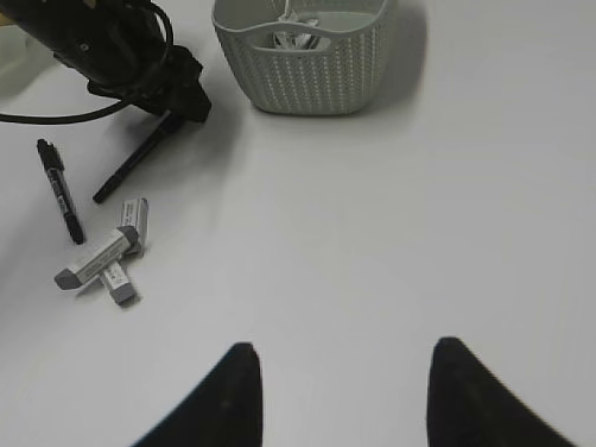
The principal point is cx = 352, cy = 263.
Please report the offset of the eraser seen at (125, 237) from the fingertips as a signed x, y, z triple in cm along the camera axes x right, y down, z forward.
-16.7, -4.5, 31.3
